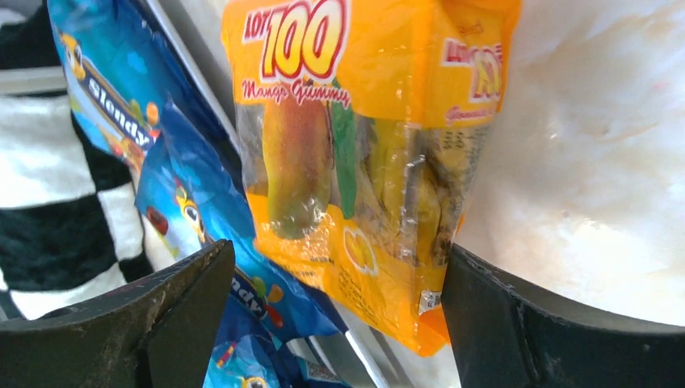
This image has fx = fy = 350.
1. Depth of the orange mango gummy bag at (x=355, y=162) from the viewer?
12.0 cm
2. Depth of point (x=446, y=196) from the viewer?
11.1 cm
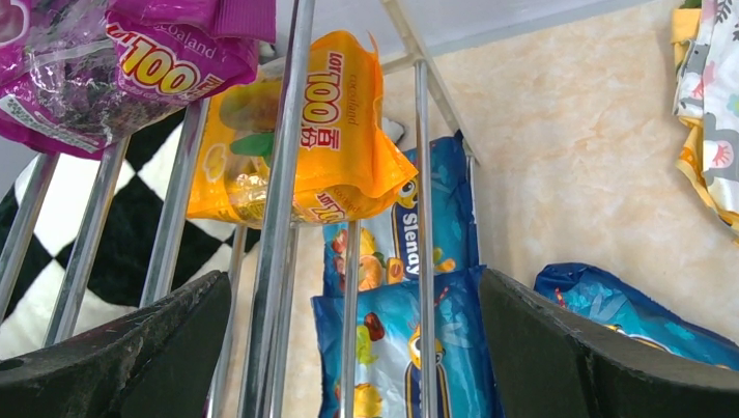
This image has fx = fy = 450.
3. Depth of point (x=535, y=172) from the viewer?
50.0 cm
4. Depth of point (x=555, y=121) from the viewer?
51.4 cm
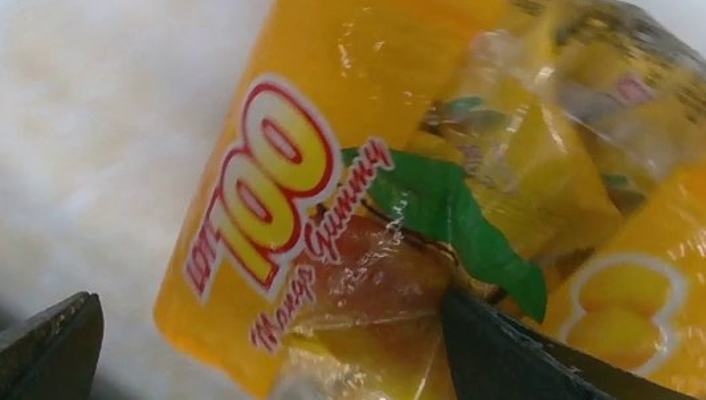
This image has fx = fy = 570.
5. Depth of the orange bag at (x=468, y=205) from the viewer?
12.7 cm
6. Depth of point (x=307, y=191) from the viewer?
13.5 cm
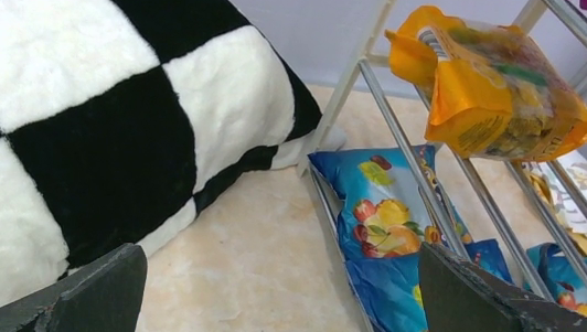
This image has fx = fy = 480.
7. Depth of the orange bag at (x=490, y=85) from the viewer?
38.6 cm
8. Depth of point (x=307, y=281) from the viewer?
52.3 cm
